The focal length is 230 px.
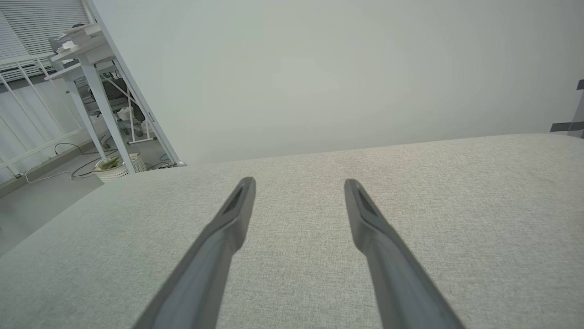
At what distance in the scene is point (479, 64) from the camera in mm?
449

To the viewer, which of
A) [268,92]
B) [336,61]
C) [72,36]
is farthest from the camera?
[72,36]

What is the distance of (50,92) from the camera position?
79.56 inches

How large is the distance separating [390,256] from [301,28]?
56.5cm

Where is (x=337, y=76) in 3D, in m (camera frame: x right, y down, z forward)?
(0.115, -0.215, 0.552)

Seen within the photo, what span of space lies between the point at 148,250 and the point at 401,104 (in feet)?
1.91

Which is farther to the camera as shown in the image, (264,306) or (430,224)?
(430,224)

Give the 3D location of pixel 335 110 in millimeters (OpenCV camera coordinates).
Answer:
(119, -141, 602)

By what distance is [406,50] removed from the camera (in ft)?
1.56

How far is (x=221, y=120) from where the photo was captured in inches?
29.11

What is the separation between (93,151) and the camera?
2267mm

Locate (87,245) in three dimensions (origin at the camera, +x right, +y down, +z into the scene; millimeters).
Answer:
(-333, 134, 354)

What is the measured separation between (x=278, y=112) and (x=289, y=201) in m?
0.39

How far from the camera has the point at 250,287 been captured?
0.22 metres

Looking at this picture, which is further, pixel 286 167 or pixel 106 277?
pixel 286 167

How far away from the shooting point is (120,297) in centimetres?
25.1

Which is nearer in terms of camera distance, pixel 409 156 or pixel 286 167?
pixel 409 156

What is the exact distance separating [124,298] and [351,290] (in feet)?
0.83

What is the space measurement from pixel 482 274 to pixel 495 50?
471 mm

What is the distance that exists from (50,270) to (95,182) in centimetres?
168.4

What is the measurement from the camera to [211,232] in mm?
76

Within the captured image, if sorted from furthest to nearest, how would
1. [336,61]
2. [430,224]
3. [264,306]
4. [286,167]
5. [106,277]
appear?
[336,61] → [286,167] → [106,277] → [430,224] → [264,306]

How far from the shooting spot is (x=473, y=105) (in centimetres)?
49.3
